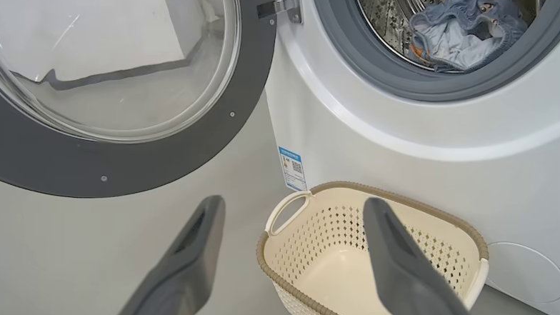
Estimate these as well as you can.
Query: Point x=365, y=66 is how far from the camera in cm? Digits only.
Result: 49.5
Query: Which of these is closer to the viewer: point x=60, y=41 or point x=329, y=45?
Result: point x=60, y=41
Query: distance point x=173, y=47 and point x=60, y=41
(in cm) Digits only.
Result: 12.4
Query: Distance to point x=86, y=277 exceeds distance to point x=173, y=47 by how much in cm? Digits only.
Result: 25.1
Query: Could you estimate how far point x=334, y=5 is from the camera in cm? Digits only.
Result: 48.6
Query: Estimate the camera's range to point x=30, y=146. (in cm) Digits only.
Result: 38.9
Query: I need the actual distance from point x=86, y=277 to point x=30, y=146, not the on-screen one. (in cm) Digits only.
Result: 40.5
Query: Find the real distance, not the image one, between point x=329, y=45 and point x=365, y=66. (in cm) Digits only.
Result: 6.3
